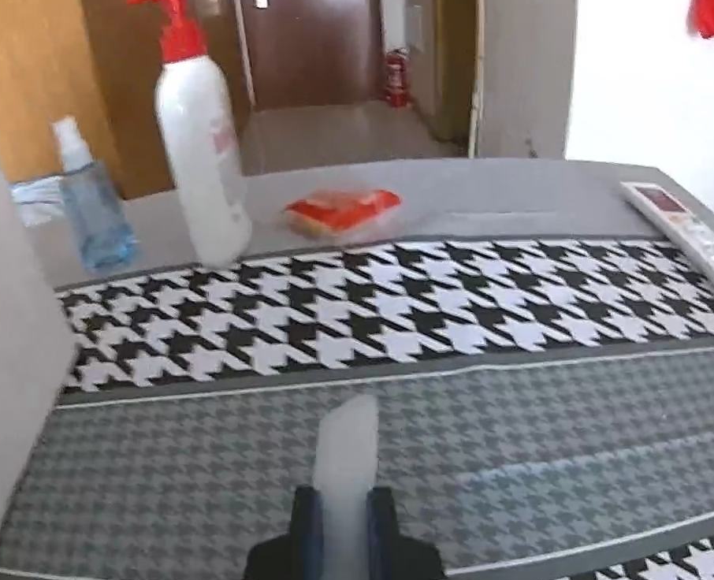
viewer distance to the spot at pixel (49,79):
1.082 m
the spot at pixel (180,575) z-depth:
0.154 m
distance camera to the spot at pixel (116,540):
0.166 m
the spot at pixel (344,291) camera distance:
0.297 m
